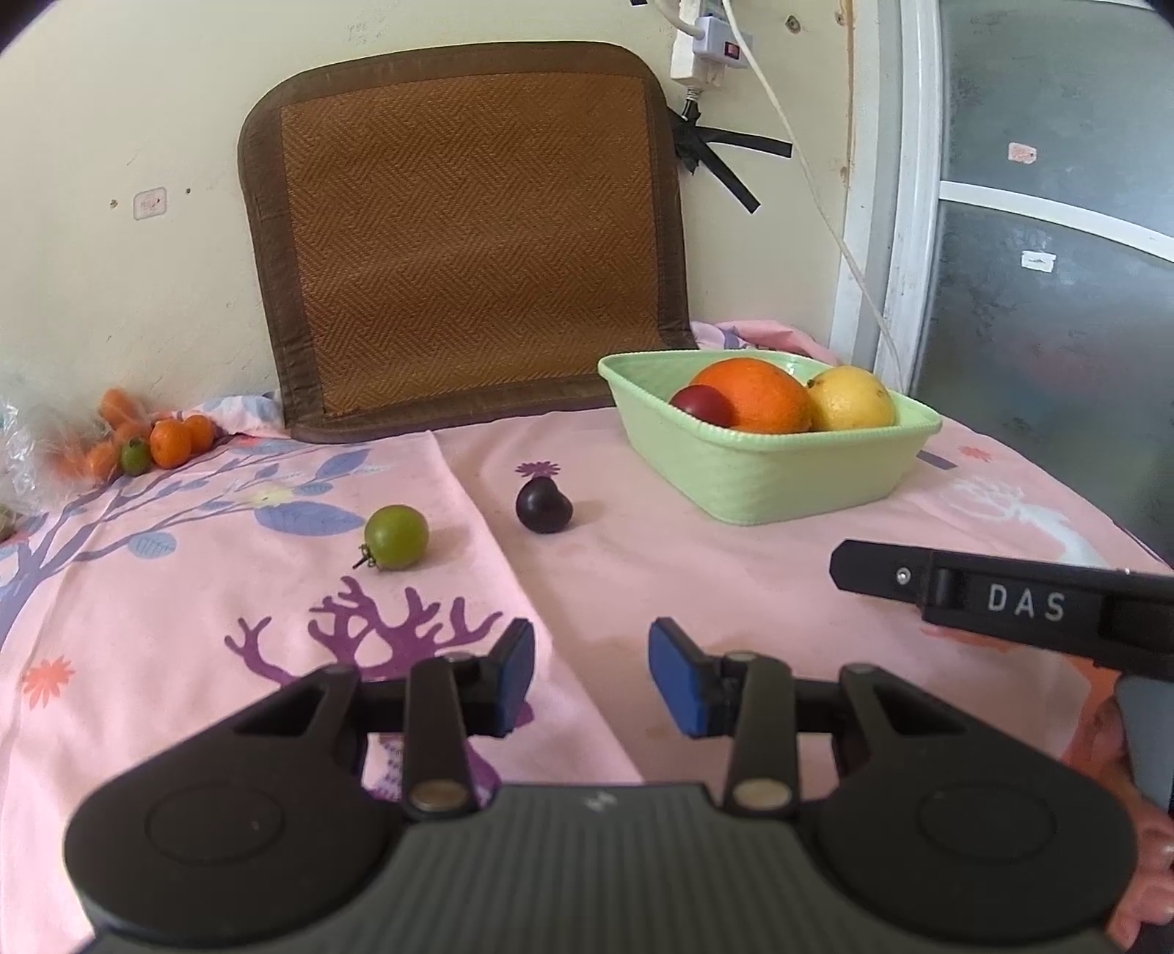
If the image were flipped horizontally, which would be further left, the red fruit at (703, 402) or the green fruit at (397, 531)?
Options: the red fruit | the green fruit
=> the red fruit
Suppose the green fruit at (397, 531) gets bumped rightward in the photo. Does that move it toward the centre?
Options: yes | no
=> yes
